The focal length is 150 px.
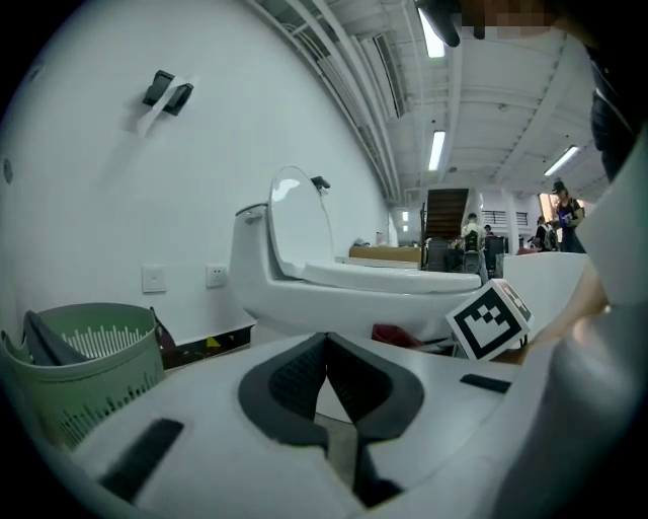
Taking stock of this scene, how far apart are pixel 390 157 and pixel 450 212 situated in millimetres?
3211

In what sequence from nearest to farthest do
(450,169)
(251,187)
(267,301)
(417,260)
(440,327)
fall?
(440,327) → (267,301) → (251,187) → (417,260) → (450,169)

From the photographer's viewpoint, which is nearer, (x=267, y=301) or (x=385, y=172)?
(x=267, y=301)

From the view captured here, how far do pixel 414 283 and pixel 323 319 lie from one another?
0.602ft

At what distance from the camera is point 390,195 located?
420.2 cm

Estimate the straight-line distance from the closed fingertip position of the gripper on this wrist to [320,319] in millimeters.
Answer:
202

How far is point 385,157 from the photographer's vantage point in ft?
8.50

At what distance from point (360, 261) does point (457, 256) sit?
3.75 meters

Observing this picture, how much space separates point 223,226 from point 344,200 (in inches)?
56.73

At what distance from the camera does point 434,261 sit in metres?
3.58

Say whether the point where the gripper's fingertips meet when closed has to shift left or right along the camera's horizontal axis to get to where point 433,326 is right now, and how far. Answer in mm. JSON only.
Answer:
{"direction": "right", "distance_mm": 184}

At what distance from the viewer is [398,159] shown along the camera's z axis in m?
3.00

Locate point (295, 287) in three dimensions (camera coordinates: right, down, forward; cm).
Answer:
(-6.4, 6.2, 32.7)

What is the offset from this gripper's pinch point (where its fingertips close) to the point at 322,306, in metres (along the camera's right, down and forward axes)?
(-0.012, 0.041, 0.185)

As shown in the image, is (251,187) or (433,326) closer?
(433,326)

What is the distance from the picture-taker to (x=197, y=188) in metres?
0.49

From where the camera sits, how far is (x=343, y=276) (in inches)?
11.29

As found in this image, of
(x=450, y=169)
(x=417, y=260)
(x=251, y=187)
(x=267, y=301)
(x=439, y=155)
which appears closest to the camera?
(x=267, y=301)

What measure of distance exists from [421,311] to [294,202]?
495mm

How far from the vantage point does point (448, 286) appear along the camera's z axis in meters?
0.22

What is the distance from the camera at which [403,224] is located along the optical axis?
15.186 feet

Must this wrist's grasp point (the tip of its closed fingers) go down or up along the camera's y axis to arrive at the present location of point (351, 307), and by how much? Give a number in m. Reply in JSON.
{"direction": "down", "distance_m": 0.035}

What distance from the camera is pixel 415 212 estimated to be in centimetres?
442.4

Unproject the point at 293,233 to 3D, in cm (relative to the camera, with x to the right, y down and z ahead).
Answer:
(-10.0, -8.1, 47.9)

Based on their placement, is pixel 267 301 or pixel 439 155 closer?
pixel 267 301

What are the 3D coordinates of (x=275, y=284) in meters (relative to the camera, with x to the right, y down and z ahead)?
(-0.117, 0.061, 0.355)

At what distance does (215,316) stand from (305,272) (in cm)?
53.9
